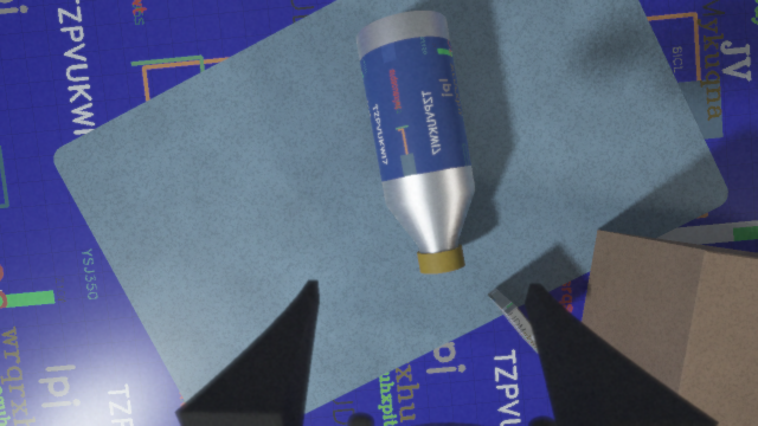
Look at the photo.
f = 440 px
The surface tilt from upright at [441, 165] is 77°.
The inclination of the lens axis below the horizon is 87°.
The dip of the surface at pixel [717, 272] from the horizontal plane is 0°.
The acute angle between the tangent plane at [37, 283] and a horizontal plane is 0°.
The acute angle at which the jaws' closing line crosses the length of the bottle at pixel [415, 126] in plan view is 79°.
